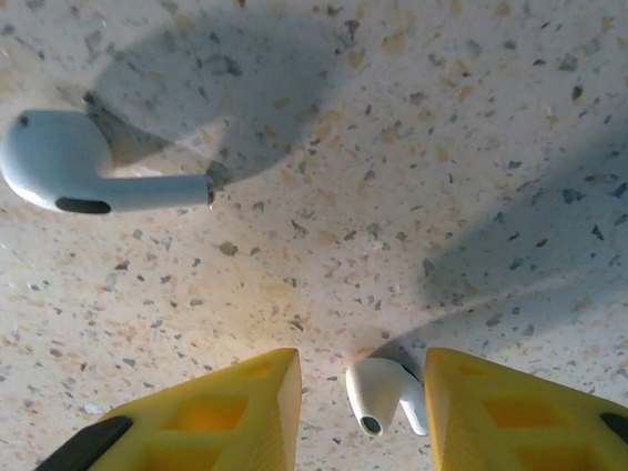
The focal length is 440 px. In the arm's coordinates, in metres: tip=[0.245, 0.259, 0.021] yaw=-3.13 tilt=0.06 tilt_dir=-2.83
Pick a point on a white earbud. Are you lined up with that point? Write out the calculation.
White earbud: pixel (378, 382)
Going straight down, the gripper lands at: (360, 336)
Gap right in the image ≈ 0.003 m
Gap up in the image ≈ -0.008 m
Image right, in the arm's axes = (cos(yaw), sin(yaw)) = (cos(-3.13), sin(-3.13)) = (-1.000, -0.012)
Image up, in the arm's axes = (-sin(yaw), cos(yaw)) = (0.012, -1.000)
Move = gap right × image right + gap up × image up = 0.003 × (-1.000, -0.012) + (-0.008) × (0.012, -1.000) = (-0.003, 0.008) m
New position = tip + move = (0.245, 0.259) + (-0.003, 0.008) = (0.242, 0.267) m
Distance to move = √((-0.003)² + 0.008²) = 0.009 m
Lined up (within 0.02 m)? 0.009 < 0.02, so yes
